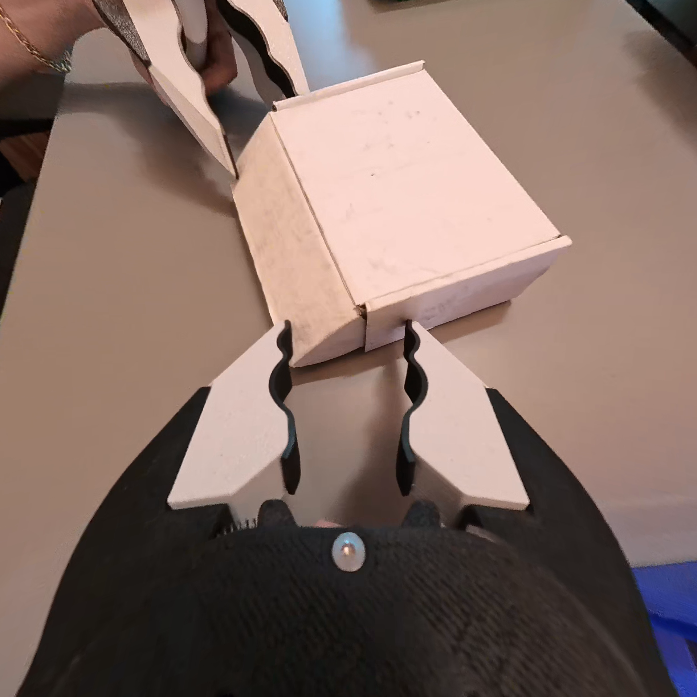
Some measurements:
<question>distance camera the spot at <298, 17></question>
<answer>The camera is 31.4 cm from the spot at <298, 17>.</answer>
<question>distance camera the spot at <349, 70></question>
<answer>The camera is 27.9 cm from the spot at <349, 70>.</answer>
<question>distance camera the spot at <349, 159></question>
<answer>The camera is 16.0 cm from the spot at <349, 159>.</answer>
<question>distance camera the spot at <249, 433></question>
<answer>The camera is 7.5 cm from the spot at <249, 433>.</answer>
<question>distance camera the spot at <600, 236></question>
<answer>The camera is 20.3 cm from the spot at <600, 236>.</answer>
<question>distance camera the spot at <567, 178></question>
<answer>The camera is 22.4 cm from the spot at <567, 178>.</answer>
